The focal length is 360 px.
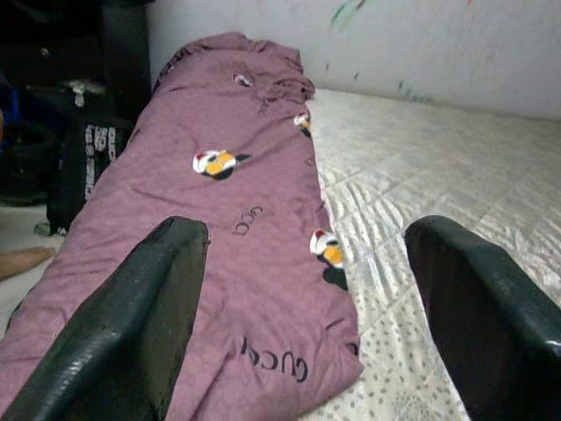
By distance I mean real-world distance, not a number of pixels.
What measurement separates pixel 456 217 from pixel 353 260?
31.0 centimetres

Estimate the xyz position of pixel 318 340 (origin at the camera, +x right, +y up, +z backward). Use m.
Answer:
(0.046, -0.166, -0.441)

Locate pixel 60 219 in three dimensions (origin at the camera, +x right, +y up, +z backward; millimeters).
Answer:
(-672, -40, -1082)

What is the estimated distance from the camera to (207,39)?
1.232m

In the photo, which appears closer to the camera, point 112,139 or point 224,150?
point 224,150

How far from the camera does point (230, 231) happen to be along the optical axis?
607 millimetres

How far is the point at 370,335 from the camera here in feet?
1.652

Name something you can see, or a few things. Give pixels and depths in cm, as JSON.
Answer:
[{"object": "blanket", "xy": [219, 220], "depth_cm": 62.5}]

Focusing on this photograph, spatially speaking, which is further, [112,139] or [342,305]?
[112,139]

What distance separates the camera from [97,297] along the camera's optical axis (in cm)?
6.1

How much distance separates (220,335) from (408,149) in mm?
838

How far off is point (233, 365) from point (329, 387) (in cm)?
12.0

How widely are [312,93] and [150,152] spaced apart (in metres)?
0.650

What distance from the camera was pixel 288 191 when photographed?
0.724m

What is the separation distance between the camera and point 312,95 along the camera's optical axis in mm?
1233

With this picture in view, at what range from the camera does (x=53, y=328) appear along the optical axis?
1.418 feet

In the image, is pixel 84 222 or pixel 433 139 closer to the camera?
pixel 84 222

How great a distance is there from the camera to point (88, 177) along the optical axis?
1.071 m
